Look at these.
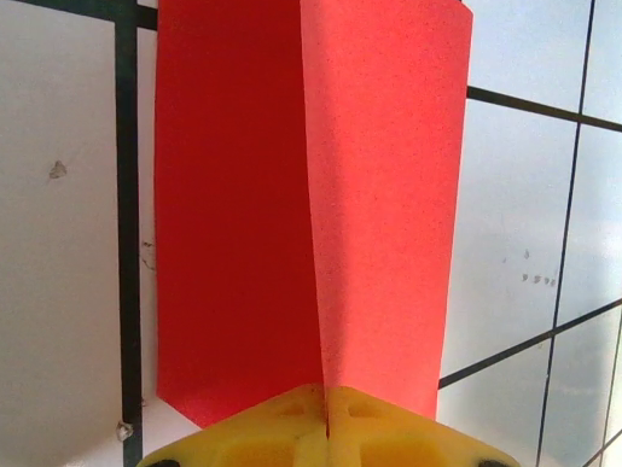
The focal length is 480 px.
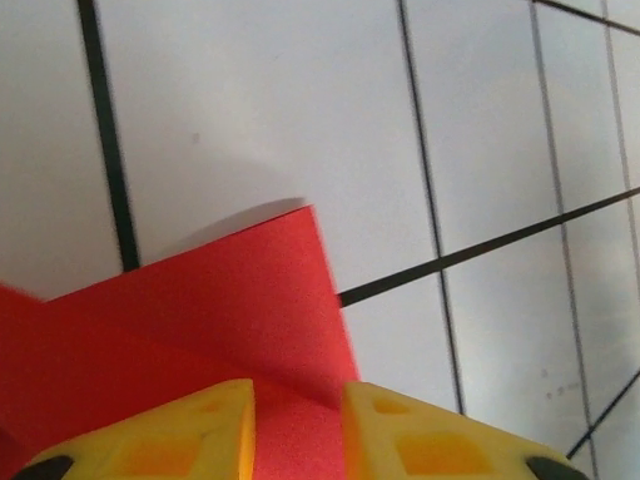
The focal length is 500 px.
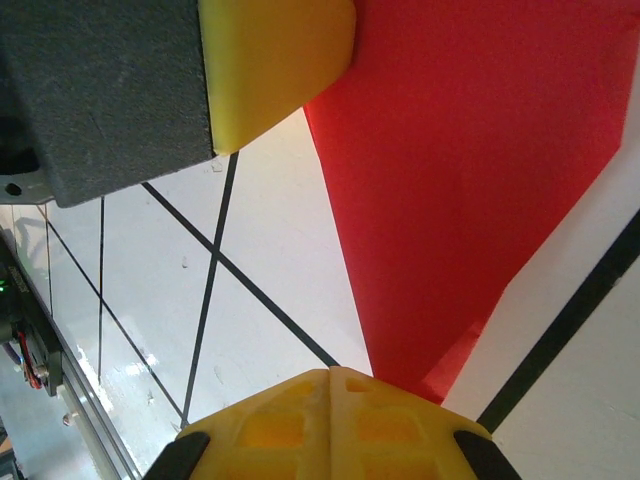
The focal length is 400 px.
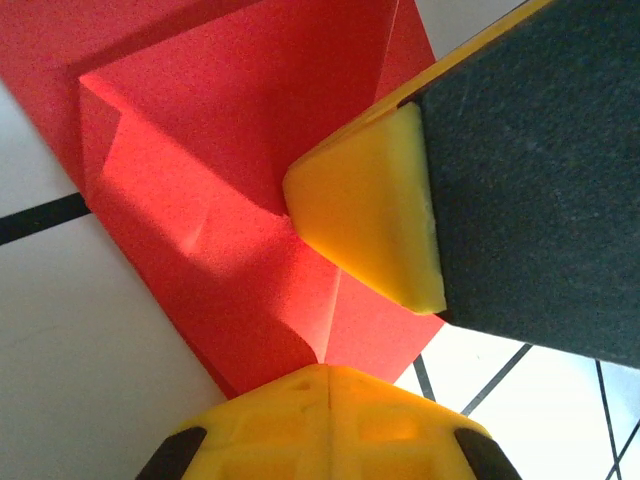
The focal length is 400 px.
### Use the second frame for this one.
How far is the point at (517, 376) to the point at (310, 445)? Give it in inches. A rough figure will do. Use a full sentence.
Between the point at (517, 376) and the point at (310, 445), the distance is 4 inches.

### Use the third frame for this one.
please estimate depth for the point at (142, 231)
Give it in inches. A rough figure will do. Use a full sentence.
Seen from the camera, the point at (142, 231) lies at a depth of 7 inches.

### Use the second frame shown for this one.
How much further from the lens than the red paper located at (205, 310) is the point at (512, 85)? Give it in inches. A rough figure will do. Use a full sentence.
The distance from the camera to the point at (512, 85) exceeds that to the red paper located at (205, 310) by 4 inches.

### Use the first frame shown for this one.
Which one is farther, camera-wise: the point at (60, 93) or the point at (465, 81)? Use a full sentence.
Ranking the point at (60, 93) and the point at (465, 81) by depth, the farther comes out as the point at (465, 81).

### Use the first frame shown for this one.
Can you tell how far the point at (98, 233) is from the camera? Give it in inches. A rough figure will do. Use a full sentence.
The distance between the lens and the point at (98, 233) is 3 inches.

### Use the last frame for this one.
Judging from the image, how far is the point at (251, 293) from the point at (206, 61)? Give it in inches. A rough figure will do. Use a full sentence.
The straight-line distance between the point at (251, 293) and the point at (206, 61) is 2 inches.

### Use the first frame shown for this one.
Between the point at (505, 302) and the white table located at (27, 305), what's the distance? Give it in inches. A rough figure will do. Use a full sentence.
A straight line from the point at (505, 302) to the white table located at (27, 305) would be 7 inches long.

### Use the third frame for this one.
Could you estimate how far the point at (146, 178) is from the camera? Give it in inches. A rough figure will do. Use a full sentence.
The image puts the point at (146, 178) at a depth of 3 inches.

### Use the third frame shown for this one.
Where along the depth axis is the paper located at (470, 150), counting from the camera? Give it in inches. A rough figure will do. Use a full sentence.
The range from the camera to the paper located at (470, 150) is 3 inches.

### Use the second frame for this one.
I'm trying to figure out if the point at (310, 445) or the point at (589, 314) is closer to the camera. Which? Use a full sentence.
Between the point at (310, 445) and the point at (589, 314), the one that comes first in depth is the point at (310, 445).

